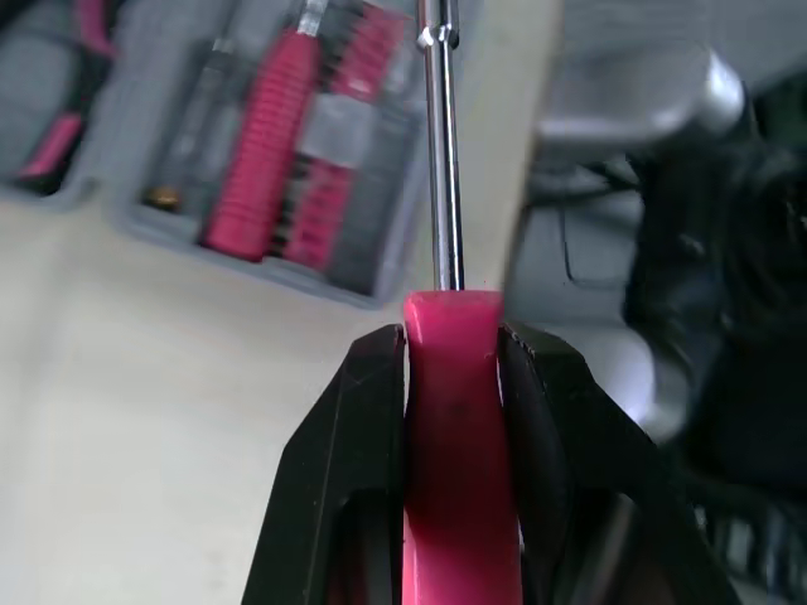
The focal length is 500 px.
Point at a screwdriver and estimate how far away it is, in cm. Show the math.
Position in the image: (245, 214)
Edge pixels: (245, 117), (296, 133)
Span in pixels = sqrt((296 - 245)**2 + (133 - 117)**2) = 53 px
Actual span ~ 2.2 cm
Depth = focal length * actual span / span in pixels = 500 * 2.2 / 53 = 20.8 cm
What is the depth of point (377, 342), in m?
0.09
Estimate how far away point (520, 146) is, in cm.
26.7
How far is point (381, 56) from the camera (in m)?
0.23
